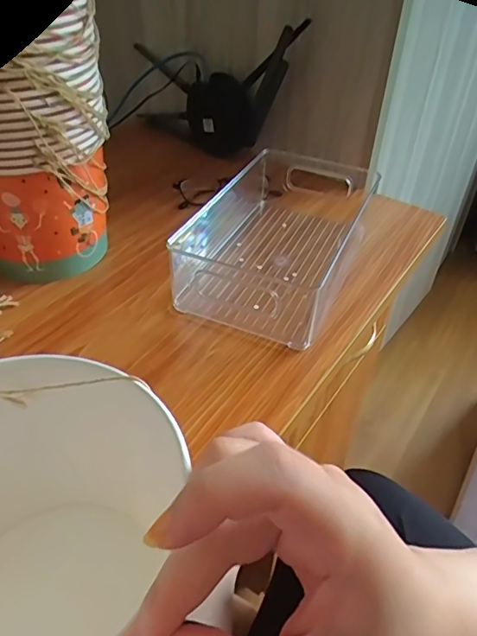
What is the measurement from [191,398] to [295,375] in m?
0.094

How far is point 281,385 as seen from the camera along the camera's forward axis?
1.423 feet

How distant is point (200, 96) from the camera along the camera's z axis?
74.9cm

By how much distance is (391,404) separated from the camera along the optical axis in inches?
56.13

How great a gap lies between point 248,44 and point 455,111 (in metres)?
0.566

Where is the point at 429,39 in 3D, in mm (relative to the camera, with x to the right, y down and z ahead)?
(271, -396, 715)

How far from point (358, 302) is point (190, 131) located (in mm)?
428

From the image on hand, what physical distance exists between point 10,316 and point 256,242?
0.278 metres

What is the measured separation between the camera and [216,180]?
0.682m

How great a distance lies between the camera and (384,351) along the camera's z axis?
55.83 inches

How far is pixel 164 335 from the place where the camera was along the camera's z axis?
1.587 feet

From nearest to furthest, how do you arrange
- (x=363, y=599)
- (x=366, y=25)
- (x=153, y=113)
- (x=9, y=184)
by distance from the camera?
(x=363, y=599) → (x=9, y=184) → (x=366, y=25) → (x=153, y=113)

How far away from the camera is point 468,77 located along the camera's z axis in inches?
40.16

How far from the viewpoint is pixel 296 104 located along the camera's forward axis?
718mm

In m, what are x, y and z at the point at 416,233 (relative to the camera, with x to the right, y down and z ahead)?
(0.229, -0.108, 0.646)

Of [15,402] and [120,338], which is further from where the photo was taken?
[120,338]

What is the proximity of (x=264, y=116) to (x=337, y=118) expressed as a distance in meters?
0.101

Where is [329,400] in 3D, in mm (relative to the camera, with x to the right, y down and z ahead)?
(116, 105, 643)

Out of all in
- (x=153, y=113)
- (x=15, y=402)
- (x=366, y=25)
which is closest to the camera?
(x=15, y=402)

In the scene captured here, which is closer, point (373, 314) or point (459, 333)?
point (373, 314)

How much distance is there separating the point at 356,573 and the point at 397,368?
132.6cm

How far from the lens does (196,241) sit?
0.588m

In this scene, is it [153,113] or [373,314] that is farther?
[153,113]
